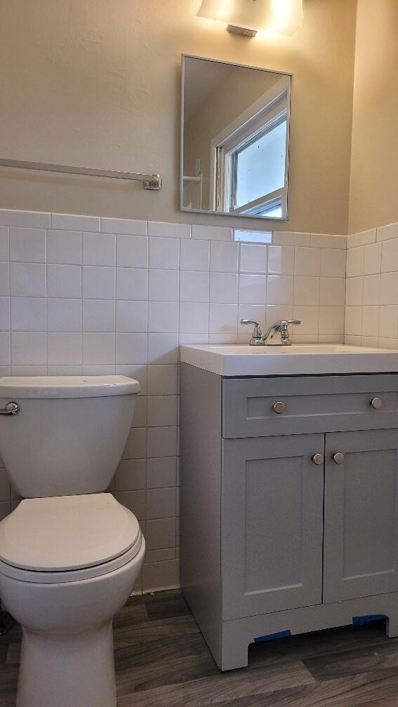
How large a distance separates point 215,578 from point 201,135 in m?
1.50

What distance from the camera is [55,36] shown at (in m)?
1.64

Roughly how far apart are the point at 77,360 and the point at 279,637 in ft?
3.55

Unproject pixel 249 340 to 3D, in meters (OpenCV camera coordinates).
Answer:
(0.20, -0.05, 1.93)

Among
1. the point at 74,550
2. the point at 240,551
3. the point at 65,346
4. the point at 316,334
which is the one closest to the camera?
the point at 74,550

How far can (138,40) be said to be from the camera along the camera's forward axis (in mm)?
1727

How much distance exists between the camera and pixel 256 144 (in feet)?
6.24

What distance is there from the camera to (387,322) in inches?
71.9

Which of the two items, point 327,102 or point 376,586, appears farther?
point 327,102

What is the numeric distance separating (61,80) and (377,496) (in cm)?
171

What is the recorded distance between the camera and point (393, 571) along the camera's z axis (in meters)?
1.56

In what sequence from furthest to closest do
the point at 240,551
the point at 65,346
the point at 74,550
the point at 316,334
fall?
the point at 316,334 → the point at 65,346 → the point at 240,551 → the point at 74,550

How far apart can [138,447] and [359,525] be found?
794 mm

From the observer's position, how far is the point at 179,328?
72.5 inches

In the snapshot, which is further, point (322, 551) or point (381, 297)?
point (381, 297)

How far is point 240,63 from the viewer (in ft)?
6.06

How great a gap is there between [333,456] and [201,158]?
1.15m

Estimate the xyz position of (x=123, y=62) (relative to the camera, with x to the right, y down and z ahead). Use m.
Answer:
(-0.26, -1.01, 1.72)

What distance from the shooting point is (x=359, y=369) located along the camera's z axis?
1.47 metres

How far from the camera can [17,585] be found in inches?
42.2

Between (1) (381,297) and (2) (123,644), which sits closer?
(2) (123,644)

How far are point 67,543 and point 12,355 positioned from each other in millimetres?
747

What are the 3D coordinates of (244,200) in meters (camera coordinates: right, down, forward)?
(0.17, -0.58, 1.89)
